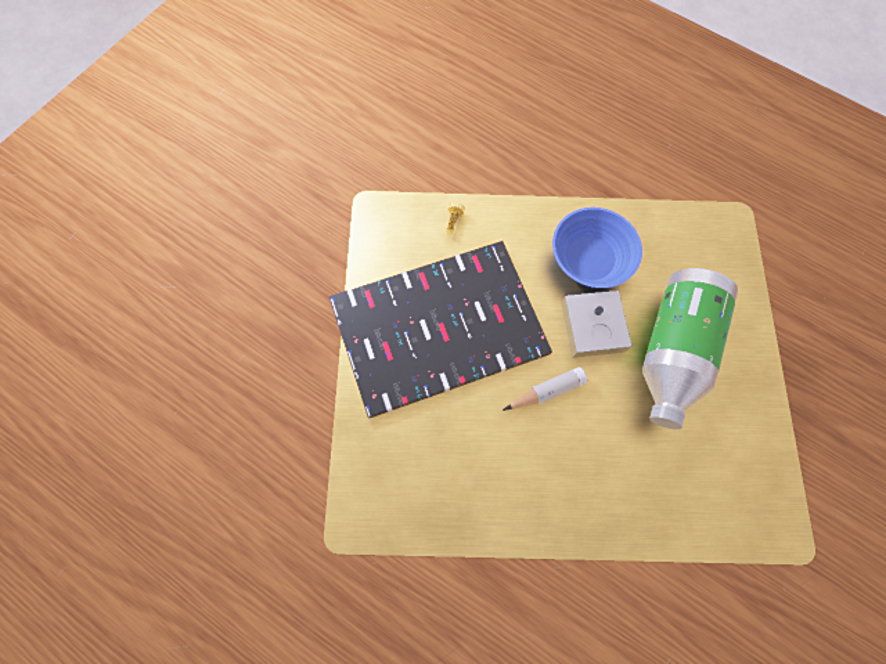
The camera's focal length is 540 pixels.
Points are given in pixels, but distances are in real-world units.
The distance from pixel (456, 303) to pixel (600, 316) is 15.3 centimetres.
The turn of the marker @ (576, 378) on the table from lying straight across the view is 24°.
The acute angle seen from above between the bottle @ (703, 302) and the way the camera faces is 19°.
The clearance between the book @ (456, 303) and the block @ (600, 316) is 2.2 centimetres.
